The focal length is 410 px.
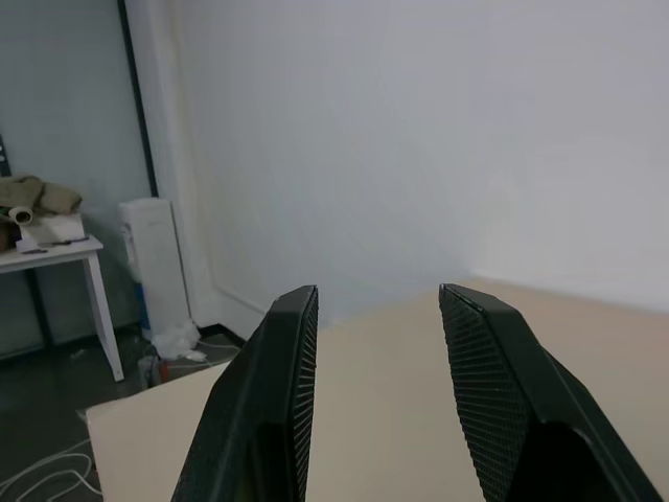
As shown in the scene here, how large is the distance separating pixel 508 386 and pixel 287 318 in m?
0.039

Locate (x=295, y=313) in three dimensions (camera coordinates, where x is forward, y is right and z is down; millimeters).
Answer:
(78, -7, 11)

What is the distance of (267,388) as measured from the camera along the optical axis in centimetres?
6.1

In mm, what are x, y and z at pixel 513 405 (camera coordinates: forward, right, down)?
(63, 28, 23)

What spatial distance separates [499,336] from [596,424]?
1.8 centimetres

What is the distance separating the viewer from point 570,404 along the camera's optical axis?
0.197 ft

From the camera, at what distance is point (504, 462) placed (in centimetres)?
6.6

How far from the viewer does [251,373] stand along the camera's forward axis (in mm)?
65

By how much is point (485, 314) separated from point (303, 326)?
0.034 m

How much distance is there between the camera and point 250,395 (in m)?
0.061

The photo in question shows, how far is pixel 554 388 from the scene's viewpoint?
0.202ft

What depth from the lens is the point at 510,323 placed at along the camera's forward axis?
7.3cm

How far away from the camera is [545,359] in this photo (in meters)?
0.065

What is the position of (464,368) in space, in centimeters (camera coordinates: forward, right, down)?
(8.4, 2.7, 2.4)

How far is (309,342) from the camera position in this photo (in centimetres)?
7.8
